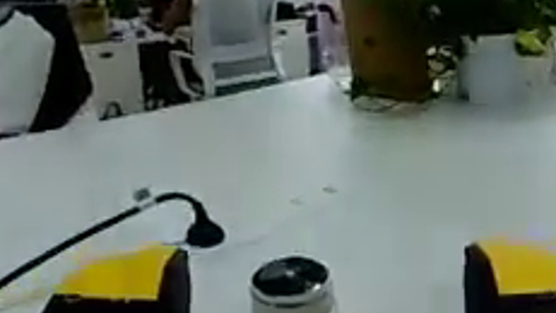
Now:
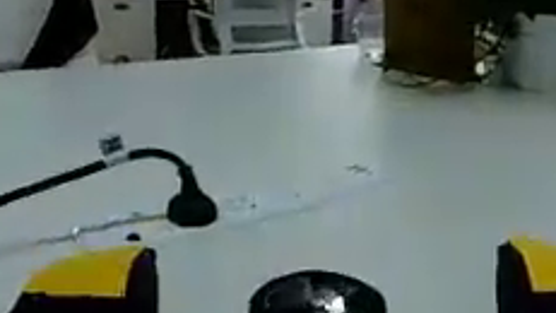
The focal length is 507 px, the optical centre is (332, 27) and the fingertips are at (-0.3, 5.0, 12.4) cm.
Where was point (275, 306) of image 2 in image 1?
[271, 278]
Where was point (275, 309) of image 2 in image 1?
[270, 278]
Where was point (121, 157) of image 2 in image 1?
[150, 203]
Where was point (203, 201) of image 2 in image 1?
[213, 227]
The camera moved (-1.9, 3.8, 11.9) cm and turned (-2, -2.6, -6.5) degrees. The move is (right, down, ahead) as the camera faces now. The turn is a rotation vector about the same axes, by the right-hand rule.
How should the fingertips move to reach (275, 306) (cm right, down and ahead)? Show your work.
In image 1: (271, 278)
Lens distortion: too large to triangulate
Depth by eye ~ 13.1 cm
Right of the camera ~ -1.6 cm
Down from the camera ~ 8.1 cm
Offset = (right, down, depth) - fingertips = (-1.6, 8.1, 13.1) - (-0.3, 5.0, 12.4) = (-1.3, 3.1, 0.7) cm
Is that point where the fingertips would close? no
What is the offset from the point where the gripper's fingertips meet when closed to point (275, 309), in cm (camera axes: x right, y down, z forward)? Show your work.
In image 1: (270, 278)
Lens distortion: too large to triangulate
Depth by eye ~ 13.0 cm
Right of the camera ~ -1.6 cm
Down from the camera ~ 8.2 cm
Offset = (right, down, depth) - fingertips = (-1.6, 8.2, 13.0) - (-0.3, 5.0, 12.4) = (-1.3, 3.2, 0.6) cm
Is that point where the fingertips would close? no
